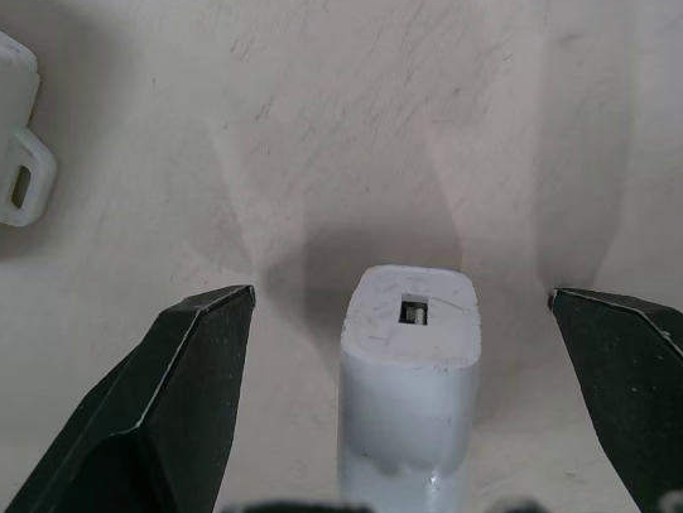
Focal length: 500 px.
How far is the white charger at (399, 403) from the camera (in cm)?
8.1
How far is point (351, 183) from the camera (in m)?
0.099
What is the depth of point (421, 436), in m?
0.077
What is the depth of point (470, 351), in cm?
7.8
